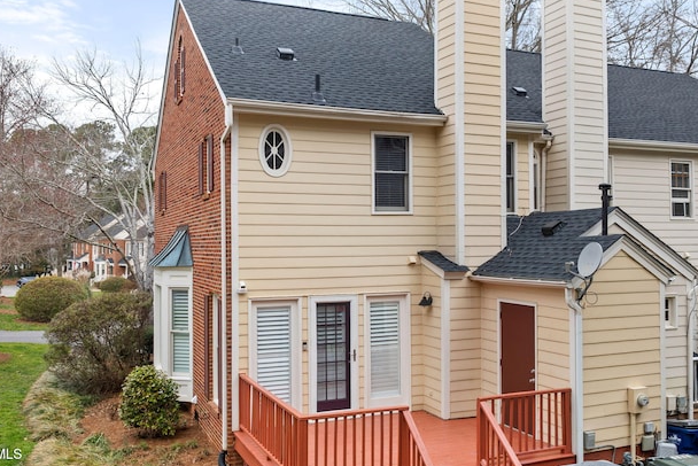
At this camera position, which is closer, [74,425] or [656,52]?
[74,425]

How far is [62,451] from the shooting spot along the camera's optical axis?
8.79 metres

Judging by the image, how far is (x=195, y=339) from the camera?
10.4 metres

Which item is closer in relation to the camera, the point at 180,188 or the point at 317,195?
the point at 317,195

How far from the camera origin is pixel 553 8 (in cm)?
1157

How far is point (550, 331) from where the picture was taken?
7634mm

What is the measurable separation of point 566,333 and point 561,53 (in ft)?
20.9

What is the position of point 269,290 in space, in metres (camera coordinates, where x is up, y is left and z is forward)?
(-0.86, 1.18, 8.54)

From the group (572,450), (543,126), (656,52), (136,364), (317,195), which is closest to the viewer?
(572,450)

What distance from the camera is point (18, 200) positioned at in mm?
21922

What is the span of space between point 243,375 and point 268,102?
3910 millimetres

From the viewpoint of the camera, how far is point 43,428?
32.7 feet

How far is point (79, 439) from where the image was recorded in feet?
32.4

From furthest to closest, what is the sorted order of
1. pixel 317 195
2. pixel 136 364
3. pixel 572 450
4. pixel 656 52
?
pixel 656 52 > pixel 136 364 > pixel 317 195 > pixel 572 450

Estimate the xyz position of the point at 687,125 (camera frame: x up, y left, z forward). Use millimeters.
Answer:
(2604, -8200, 13897)

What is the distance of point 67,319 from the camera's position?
1238 centimetres

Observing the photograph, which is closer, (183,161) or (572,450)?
(572,450)

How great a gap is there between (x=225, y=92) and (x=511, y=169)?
5283 millimetres

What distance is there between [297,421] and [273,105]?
14.7 feet

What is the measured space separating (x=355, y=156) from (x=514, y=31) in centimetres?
1679

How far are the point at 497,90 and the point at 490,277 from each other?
324 centimetres

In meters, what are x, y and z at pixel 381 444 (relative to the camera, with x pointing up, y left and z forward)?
(-2.32, -0.36, 6.29)

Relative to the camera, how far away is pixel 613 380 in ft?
24.8
